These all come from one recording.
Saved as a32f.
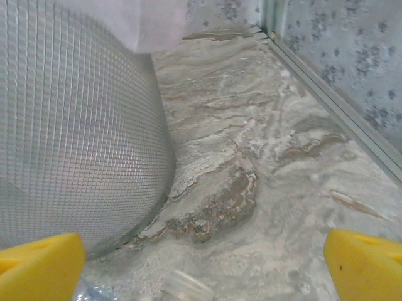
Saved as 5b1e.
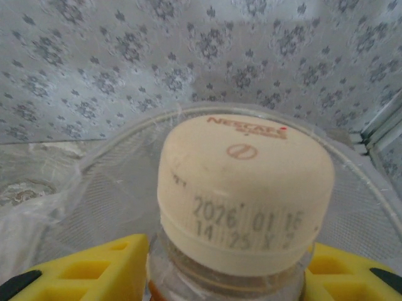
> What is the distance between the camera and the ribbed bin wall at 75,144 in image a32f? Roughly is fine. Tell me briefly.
Looks like 142 mm.
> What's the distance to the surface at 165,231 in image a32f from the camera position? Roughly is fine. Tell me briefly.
259 mm, roughly.
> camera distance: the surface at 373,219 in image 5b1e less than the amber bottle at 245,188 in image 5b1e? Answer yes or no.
no
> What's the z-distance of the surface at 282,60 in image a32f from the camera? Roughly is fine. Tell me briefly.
Around 430 mm.
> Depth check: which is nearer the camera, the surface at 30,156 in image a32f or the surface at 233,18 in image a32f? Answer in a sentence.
The surface at 30,156 in image a32f is in front.
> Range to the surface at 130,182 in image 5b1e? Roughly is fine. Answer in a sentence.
It's roughly 224 mm from the lens.
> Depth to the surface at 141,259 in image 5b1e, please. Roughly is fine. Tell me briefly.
82 mm or so.
